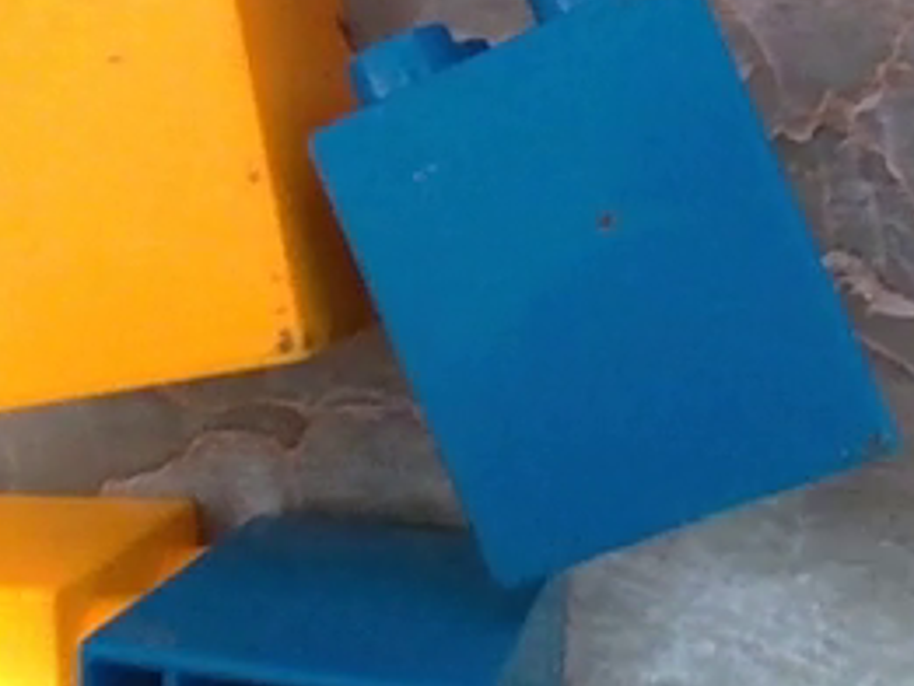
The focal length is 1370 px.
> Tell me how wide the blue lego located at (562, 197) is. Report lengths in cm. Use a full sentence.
From the image, the width of the blue lego located at (562, 197) is estimated at 3.1 centimetres.
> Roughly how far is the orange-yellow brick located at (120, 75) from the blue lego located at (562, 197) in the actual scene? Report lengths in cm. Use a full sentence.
The 3D distance between the orange-yellow brick located at (120, 75) and the blue lego located at (562, 197) comes to 3.7 centimetres.
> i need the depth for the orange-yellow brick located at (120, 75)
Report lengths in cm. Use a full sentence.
The estimated depth of the orange-yellow brick located at (120, 75) from the camera is 11.1 centimetres.
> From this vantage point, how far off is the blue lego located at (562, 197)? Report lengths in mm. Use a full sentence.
Seen from the camera, the blue lego located at (562, 197) lies at a depth of 102 millimetres.
